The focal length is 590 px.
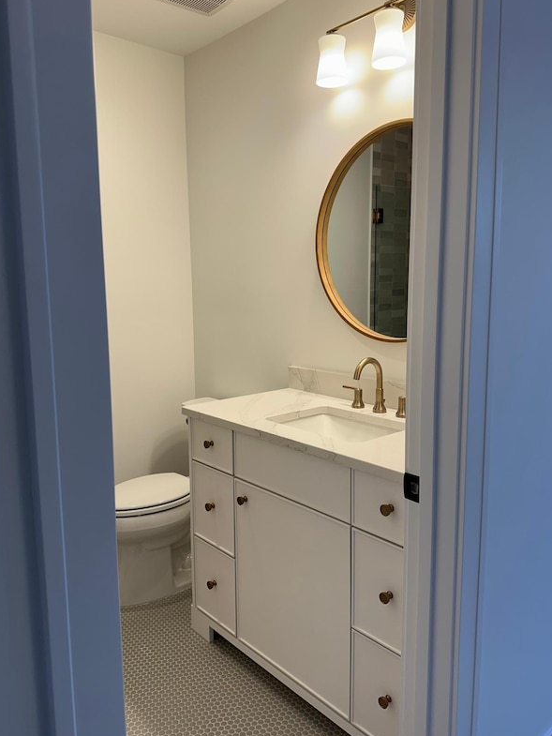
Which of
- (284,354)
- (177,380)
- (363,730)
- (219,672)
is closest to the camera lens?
(363,730)

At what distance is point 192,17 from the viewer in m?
2.48

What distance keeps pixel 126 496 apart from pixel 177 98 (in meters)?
1.95

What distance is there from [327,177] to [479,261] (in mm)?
1353

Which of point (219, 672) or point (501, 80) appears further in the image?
point (219, 672)

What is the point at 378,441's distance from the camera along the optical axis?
1731 mm

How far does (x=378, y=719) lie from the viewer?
160 cm

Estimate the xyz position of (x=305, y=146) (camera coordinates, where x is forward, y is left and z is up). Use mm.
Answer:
(2363, -118, 899)

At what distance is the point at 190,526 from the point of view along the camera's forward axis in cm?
238

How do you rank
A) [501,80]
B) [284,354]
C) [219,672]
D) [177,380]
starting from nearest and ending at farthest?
1. [501,80]
2. [219,672]
3. [284,354]
4. [177,380]

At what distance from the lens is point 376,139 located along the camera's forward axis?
2095 mm

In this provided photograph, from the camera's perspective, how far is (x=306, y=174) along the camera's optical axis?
2373 millimetres

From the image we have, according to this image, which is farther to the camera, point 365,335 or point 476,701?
point 365,335

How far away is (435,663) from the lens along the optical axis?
3.98 ft

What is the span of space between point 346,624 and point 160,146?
232cm

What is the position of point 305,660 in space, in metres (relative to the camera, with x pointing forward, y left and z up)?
(1.82, -0.09, -0.90)

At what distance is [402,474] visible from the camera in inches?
56.6

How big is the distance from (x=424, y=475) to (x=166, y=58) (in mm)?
2543

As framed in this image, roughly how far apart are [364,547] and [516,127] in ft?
3.54

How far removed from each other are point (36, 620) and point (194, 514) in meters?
1.70

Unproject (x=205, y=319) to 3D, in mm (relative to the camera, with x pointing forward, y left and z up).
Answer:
(3038, 365, 254)

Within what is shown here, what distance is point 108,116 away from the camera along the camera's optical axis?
269 cm

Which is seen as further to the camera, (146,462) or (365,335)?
(146,462)
